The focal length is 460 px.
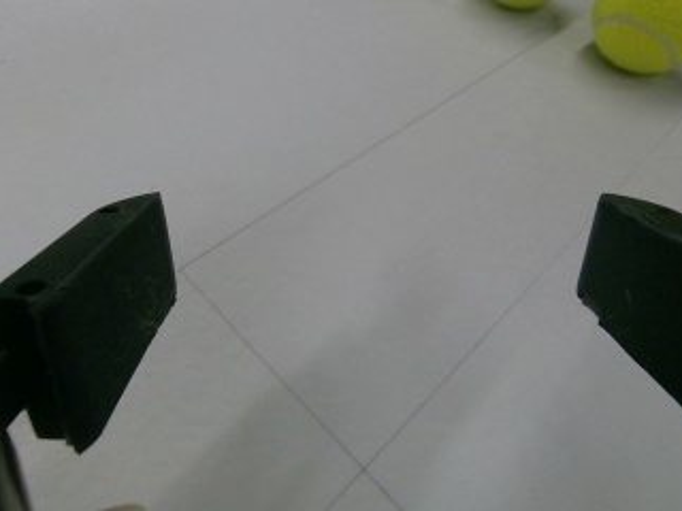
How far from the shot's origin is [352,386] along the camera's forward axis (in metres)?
0.14

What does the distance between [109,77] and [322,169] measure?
0.12 m

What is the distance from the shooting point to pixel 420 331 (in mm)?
159

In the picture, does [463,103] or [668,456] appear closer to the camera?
[668,456]

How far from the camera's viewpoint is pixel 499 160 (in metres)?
0.21

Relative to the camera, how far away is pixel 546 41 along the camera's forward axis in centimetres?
28.4

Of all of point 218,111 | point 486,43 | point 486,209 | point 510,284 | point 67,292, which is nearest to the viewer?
point 67,292

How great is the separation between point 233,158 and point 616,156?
0.18 meters

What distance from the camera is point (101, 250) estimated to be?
0.07m

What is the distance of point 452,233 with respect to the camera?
0.19m

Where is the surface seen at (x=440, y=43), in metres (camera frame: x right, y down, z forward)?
(0.058, -0.125, 0.271)

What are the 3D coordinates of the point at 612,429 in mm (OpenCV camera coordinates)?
(86, 55, 144)

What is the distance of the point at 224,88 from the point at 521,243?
0.16 metres

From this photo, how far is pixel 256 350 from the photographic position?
150 millimetres

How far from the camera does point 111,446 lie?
13.0 cm

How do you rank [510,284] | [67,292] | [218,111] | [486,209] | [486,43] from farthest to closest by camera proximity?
[486,43] > [218,111] > [486,209] > [510,284] > [67,292]

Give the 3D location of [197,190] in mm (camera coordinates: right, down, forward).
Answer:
(-59, -27, 190)

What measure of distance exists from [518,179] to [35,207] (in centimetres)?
20.2

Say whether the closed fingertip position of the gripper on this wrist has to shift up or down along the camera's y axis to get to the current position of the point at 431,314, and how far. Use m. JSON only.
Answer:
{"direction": "down", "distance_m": 0.019}

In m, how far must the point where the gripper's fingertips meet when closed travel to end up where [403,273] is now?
0.06

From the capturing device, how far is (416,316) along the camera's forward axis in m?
0.16

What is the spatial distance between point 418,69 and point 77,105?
0.17 metres

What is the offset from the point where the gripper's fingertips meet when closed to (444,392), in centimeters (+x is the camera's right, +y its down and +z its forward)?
(2.1, 4.2, 3.5)

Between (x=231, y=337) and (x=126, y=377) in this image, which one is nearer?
(x=126, y=377)

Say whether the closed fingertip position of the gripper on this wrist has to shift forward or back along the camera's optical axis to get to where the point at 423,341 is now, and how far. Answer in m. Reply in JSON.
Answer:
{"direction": "forward", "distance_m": 0.045}

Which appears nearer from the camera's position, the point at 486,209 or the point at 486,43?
the point at 486,209

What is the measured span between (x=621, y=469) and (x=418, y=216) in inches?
4.32
